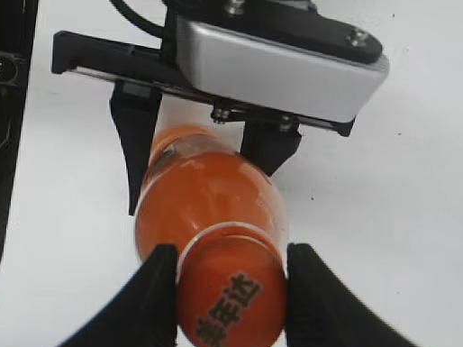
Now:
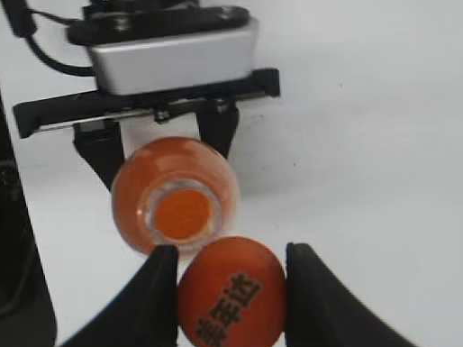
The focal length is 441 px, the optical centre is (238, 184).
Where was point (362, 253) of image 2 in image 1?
hidden
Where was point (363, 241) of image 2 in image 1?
hidden
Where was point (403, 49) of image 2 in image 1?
[461, 134]
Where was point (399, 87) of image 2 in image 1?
[440, 171]
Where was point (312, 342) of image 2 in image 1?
on the gripper
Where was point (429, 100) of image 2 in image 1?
[462, 196]
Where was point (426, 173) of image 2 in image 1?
[426, 265]
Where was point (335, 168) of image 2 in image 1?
[343, 223]
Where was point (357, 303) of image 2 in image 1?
on the gripper
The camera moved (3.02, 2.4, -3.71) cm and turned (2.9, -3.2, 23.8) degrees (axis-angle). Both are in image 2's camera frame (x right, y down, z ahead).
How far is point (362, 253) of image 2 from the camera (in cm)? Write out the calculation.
Same point in image 1: hidden, so can't triangulate
Estimated depth ≈ 41.5 cm
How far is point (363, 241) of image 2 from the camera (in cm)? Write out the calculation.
Same point in image 1: hidden, so can't triangulate
Estimated depth ≈ 41.5 cm
